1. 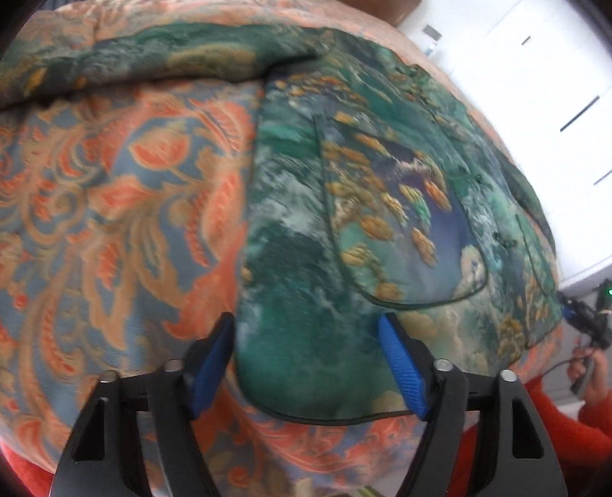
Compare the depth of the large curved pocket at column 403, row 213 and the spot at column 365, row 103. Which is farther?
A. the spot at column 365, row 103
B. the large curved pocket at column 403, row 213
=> A. the spot at column 365, row 103
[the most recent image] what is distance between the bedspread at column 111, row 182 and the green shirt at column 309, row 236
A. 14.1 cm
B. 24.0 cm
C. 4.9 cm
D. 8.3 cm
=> A. 14.1 cm
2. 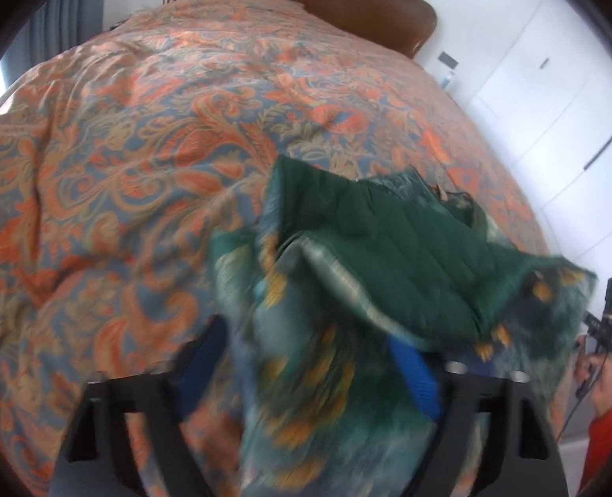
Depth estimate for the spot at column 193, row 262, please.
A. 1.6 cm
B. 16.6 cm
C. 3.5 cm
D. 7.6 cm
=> B. 16.6 cm
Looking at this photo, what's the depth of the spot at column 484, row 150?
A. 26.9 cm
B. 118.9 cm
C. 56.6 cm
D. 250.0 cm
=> C. 56.6 cm
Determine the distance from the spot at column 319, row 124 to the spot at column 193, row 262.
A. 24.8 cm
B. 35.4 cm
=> A. 24.8 cm
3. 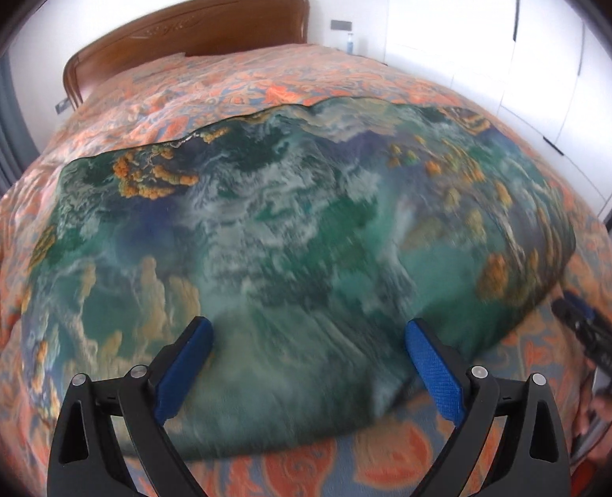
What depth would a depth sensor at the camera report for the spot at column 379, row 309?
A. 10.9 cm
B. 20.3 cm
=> A. 10.9 cm
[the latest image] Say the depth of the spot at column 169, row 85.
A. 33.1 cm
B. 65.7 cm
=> B. 65.7 cm
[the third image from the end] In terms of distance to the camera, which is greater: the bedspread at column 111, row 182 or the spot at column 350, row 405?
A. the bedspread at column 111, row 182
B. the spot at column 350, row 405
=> A. the bedspread at column 111, row 182
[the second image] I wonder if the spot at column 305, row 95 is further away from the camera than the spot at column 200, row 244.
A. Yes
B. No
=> A. Yes
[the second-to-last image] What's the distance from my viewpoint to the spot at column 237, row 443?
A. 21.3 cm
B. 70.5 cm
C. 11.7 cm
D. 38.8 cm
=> C. 11.7 cm
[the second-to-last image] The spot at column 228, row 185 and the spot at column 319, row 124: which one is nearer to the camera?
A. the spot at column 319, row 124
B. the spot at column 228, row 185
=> B. the spot at column 228, row 185
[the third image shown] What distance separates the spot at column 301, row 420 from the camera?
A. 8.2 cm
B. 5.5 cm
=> A. 8.2 cm
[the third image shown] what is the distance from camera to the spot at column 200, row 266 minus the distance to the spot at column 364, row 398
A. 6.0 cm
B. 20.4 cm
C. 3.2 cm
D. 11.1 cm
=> C. 3.2 cm
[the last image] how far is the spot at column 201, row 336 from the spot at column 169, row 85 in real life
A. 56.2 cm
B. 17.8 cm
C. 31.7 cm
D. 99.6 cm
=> D. 99.6 cm
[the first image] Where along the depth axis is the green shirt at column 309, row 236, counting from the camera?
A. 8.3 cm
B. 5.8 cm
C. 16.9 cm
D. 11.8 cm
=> D. 11.8 cm
